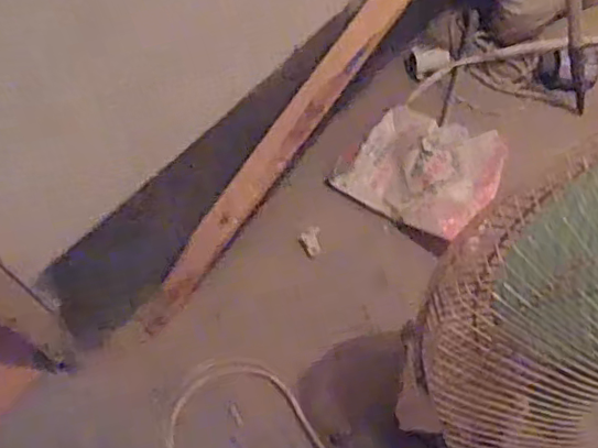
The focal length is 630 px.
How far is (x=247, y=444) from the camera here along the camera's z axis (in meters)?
0.738

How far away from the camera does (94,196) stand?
64.4cm

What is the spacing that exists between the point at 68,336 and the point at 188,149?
249mm

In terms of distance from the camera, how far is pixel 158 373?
32.16 inches

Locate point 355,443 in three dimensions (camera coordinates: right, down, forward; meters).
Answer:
(0.065, 0.256, 0.743)

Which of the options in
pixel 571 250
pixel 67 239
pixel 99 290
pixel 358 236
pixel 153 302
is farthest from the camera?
pixel 358 236

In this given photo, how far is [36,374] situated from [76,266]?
0.196m

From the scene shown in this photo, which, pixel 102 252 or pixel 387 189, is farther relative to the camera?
pixel 387 189

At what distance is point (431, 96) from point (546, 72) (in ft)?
0.569

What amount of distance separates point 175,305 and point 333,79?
1.158 ft

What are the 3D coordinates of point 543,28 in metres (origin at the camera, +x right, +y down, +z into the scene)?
(0.367, -0.294, 0.951)

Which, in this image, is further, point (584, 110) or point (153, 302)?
point (584, 110)

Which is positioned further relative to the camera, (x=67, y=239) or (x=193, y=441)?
(x=193, y=441)

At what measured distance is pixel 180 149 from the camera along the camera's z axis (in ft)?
2.292

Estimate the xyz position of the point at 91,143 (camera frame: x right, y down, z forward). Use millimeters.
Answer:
(-200, -78, 610)

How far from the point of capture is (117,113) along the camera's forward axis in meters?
0.627

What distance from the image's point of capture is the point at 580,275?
397mm

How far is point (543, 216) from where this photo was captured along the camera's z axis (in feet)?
1.338

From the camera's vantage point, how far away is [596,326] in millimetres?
404

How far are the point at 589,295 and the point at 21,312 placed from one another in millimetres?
519

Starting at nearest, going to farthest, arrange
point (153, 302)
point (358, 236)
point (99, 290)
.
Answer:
point (99, 290), point (153, 302), point (358, 236)

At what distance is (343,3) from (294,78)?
0.106 m

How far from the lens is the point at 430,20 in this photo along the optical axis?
38.81 inches
